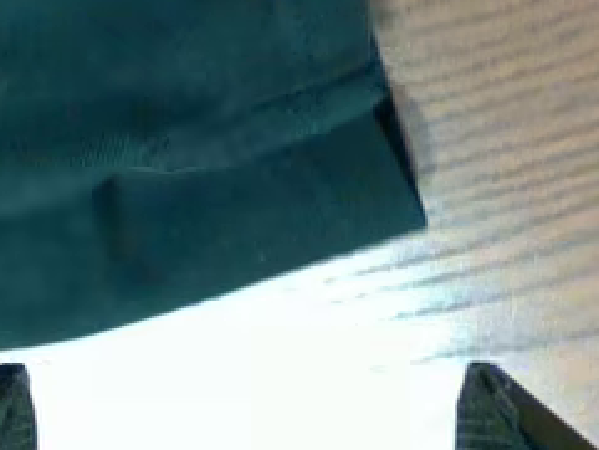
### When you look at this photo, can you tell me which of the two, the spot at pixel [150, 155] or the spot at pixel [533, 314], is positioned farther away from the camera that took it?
spot at pixel [533, 314]

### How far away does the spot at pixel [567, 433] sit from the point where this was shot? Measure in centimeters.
8.0

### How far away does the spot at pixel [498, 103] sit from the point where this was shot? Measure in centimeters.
18.0

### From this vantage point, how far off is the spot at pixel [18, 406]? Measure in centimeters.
8.8

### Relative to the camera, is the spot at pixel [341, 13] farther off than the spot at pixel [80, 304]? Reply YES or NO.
NO

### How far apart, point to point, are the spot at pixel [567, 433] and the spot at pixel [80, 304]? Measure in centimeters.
13.9

